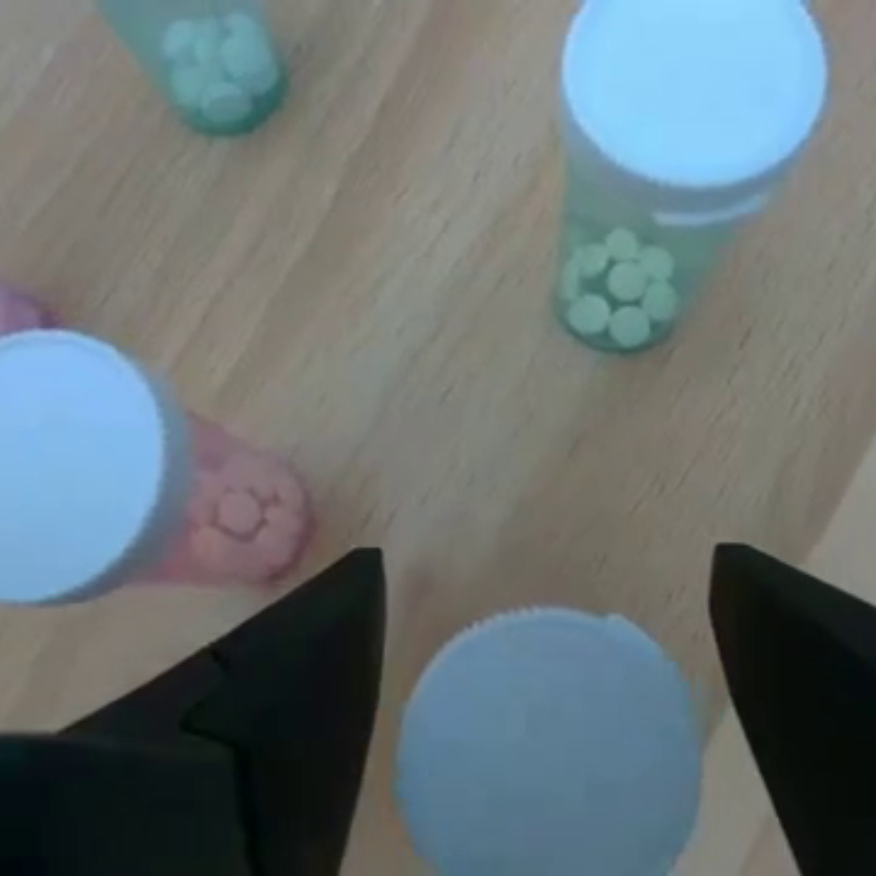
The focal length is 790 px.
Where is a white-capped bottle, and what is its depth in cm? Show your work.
Location: (546, 743)
Edge pixels: (400, 742), (699, 742)
Size in the image = 699 - 400 = 299 px
Physical size ~ 2.5 cm
Depth = focal length * physical size / size in the image = 790 * 2.5 / 299 = 6.6 cm
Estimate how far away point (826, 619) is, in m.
0.08
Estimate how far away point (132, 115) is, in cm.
14.6
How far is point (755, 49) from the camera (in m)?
0.08
